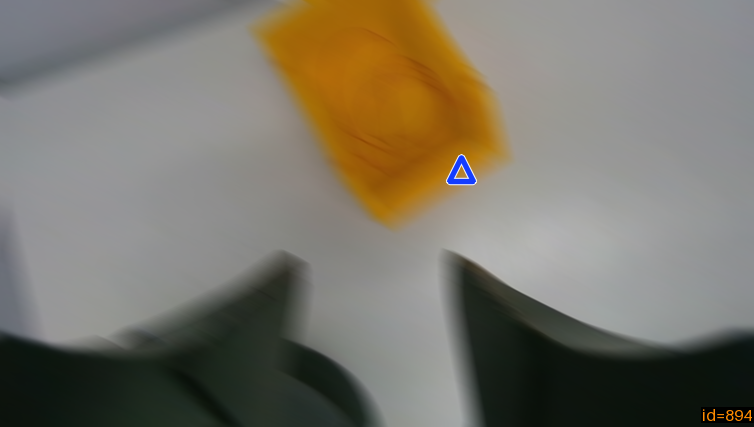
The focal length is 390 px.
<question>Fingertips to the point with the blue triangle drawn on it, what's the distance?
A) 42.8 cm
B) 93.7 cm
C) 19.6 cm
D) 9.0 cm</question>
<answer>C</answer>
